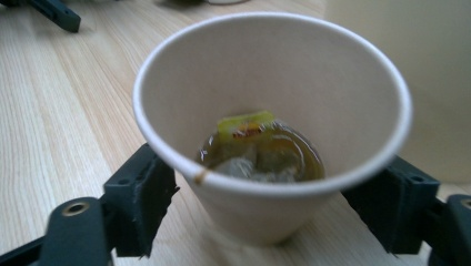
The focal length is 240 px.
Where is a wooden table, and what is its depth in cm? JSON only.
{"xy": [49, 111], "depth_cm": 17.9}
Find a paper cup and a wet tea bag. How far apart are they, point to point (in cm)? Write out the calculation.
Paper cup: at (272, 121), depth ≈ 10.4 cm
Wet tea bag: at (261, 152), depth ≈ 10.3 cm
Difference in the image plane ≈ 1.4 cm
Depth difference = 10.4 - 10.3 = 0.1 cm
Distance = √(difference in the image plane² + depth difference²) = √(1.4² + 0.1²) = 1.4 cm
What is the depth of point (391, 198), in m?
0.068
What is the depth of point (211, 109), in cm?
9.7
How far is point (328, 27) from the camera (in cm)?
7.3
